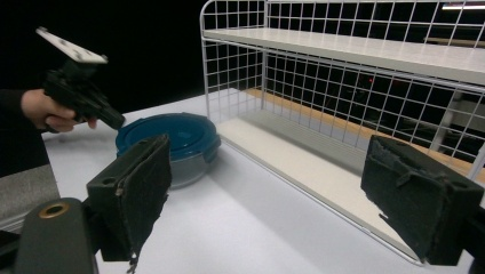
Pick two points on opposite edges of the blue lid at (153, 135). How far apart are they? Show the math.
Real size ≈ 15.3 cm
Opposite edges: (118, 134), (219, 138)
Apparent size = √((219 - 118)² + (138 - 134)²) = 101 px
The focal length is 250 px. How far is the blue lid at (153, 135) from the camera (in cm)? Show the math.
Depth = focal length × real size / apparent size = 250 × 15.3 / 101 = 37.9 cm
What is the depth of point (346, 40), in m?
0.344
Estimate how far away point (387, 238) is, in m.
0.278
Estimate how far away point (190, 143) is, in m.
0.361
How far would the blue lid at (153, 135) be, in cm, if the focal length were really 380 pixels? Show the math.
Depth = focal length × real size / apparent size = 380 × 15.3 / 101 = 57.6 cm
